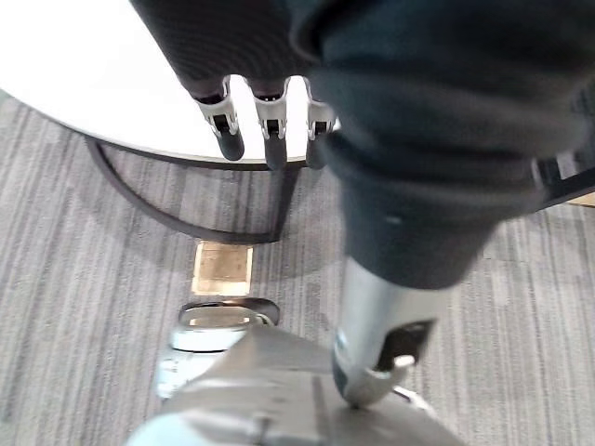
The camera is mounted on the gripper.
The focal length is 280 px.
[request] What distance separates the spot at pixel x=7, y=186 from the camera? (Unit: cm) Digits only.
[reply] 59.4
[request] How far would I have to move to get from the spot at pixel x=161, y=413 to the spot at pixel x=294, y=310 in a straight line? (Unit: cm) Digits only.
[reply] 47.2
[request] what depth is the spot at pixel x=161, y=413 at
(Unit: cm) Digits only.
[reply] 13.4
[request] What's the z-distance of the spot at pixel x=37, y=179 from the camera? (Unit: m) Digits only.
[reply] 0.607
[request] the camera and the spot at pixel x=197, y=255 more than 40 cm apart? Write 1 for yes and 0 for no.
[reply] 1
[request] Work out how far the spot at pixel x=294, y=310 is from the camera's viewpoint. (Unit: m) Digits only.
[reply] 0.597
